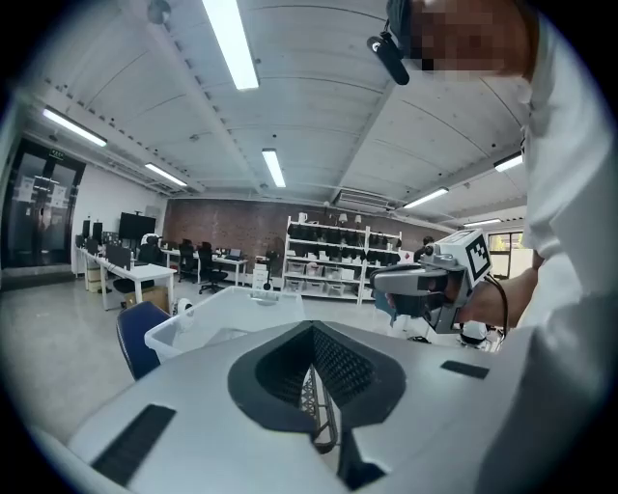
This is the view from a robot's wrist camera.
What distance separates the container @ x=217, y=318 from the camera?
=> 64.7 cm or so.
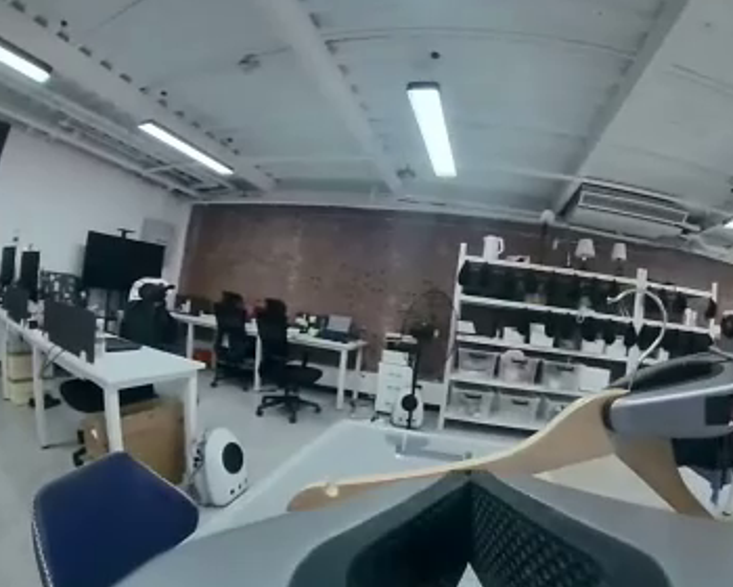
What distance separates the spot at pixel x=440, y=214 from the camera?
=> 400.8 cm or so.
